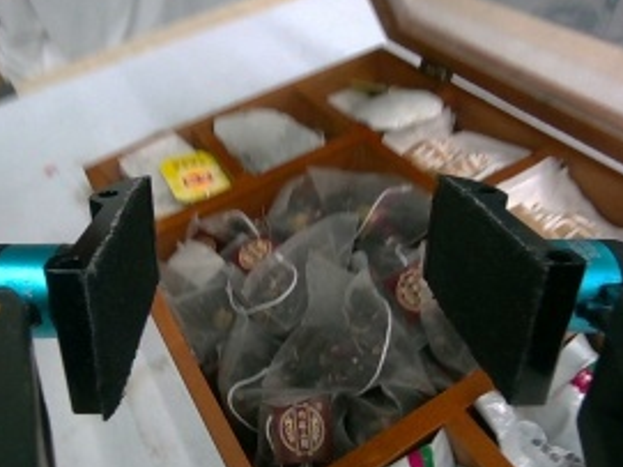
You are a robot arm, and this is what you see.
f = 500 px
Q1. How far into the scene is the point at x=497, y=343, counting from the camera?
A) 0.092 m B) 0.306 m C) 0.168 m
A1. A)

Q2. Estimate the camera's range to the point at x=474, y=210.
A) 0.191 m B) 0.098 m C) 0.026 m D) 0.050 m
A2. B)

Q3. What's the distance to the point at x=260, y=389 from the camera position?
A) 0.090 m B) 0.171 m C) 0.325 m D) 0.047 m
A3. B)

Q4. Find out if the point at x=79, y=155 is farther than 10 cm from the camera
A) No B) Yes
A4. B)

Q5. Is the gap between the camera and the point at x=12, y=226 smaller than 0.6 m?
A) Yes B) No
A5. A)

